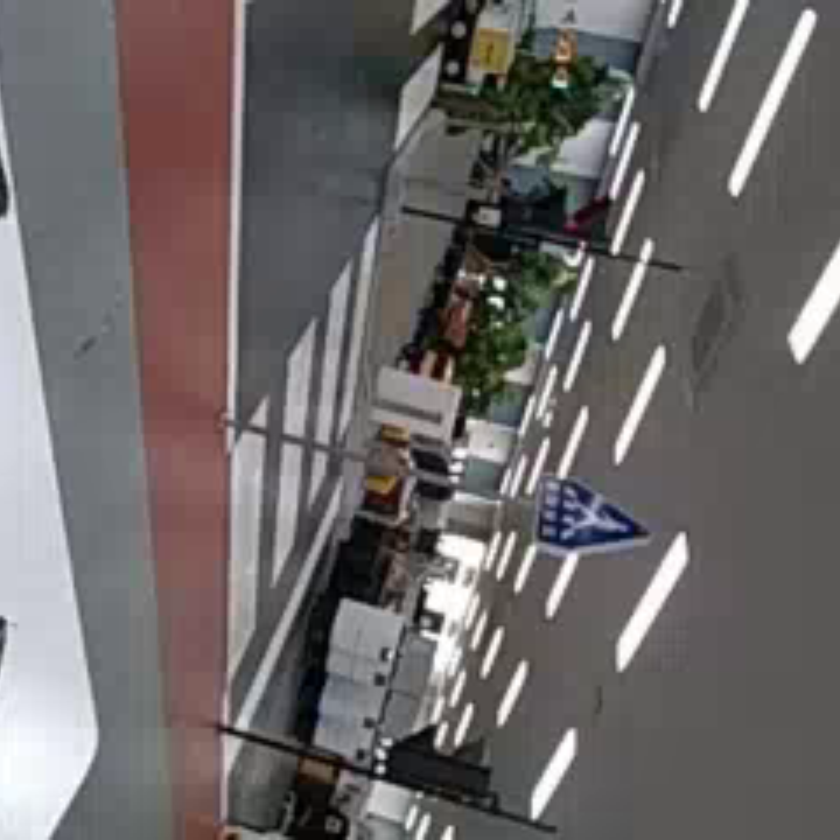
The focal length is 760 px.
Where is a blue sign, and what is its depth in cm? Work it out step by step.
Location: (582, 526)
Opposite edges: (537, 516), (631, 516)
Size in pixels = 631 − 537 = 94 px
Real size ≈ 42.3 cm
Distance = focal length × real size ÷ size in pixels = 760 × 42.3 ÷ 94 = 342.0 cm
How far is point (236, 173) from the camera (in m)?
3.32
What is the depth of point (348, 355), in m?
6.66
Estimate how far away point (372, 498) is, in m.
9.55
